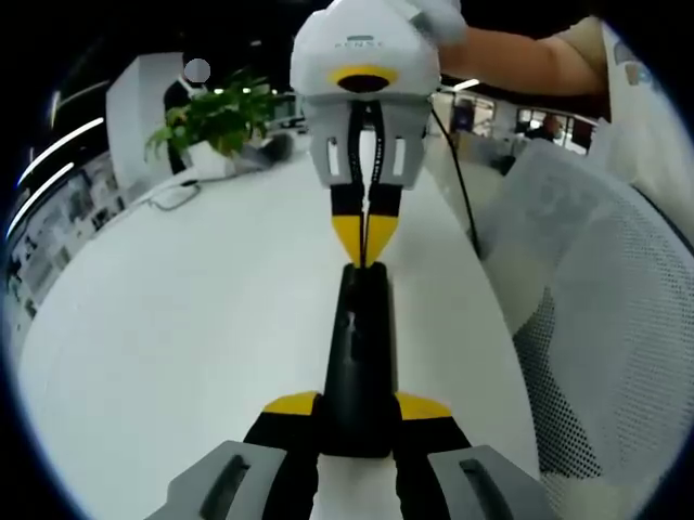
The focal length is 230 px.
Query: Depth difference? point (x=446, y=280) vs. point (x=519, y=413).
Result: 0.097m
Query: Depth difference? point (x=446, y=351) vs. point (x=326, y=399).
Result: 0.030m
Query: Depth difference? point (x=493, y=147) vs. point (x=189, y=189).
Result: 2.696m
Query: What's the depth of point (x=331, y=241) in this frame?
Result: 0.254m
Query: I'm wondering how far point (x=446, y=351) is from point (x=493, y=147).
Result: 4.691m
